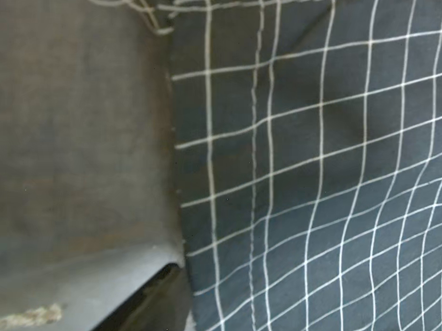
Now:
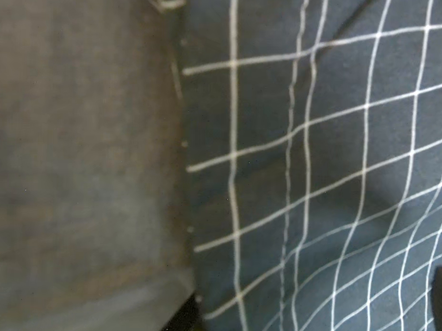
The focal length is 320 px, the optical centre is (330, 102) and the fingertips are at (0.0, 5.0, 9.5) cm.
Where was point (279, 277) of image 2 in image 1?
[249, 235]
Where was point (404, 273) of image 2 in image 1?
[373, 251]
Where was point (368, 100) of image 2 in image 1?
[321, 100]
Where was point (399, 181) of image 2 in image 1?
[354, 167]
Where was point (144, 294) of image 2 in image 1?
[147, 247]
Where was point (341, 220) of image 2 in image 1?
[305, 197]
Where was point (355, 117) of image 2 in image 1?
[311, 113]
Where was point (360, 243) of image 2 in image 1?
[326, 219]
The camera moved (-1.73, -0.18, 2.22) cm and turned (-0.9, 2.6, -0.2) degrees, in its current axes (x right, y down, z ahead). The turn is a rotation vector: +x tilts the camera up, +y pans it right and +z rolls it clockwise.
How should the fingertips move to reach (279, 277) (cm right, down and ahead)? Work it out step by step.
Same point in image 1: (249, 235)
Lens distortion: small
Corrected for the turn = (249, 235) rotated by (0.9, -2.6, 0.2) degrees = (233, 230)
Shift in y = 230 - 277 = -47 px
Pixels from centre = 230 - 102 = 128 px
Depth = (focal length * move down - pixels from centre * move ahead) / shift = (320 * (-0.18) - 128 * 2.22) / (-47) = (-57.6 - 284.16) / (-47) = -341.76 / (-47) = 7.3 cm
Right of the camera ≈ -1.2 cm
Down from the camera ≈ 3.7 cm
From the fingertips = (right, down, depth) - fingertips = (-1.2, 3.7, 7.3) - (0.0, 5.0, 9.5) = (-1.2, -1.3, -2.2) cm
Between the fingers? no
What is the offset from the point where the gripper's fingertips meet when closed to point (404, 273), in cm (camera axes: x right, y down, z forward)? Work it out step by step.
Same point in image 1: (373, 251)
Lens distortion: small
Corrected for the turn = (373, 251) rotated by (0.9, -2.6, 0.2) degrees = (358, 244)
Shift in x = 358 - 404 = -46 px
Pixels from centre = 358 - 330 = 28 px
Depth = (focal length * move right - pixels from centre * move ahead) / shift = (320 * (-1.73) - 28 * 2.22) / (-46) = (-553.6 - 62.16) / (-46) = -615.76 / (-46) = 13.4 cm
Right of the camera ≈ 3.1 cm
Down from the camera ≈ 6.7 cm
From the fingertips = (right, down, depth) - fingertips = (3.1, 6.7, 13.4) - (0.0, 5.0, 9.5) = (3.1, 1.7, 3.9) cm
Between the fingers? no
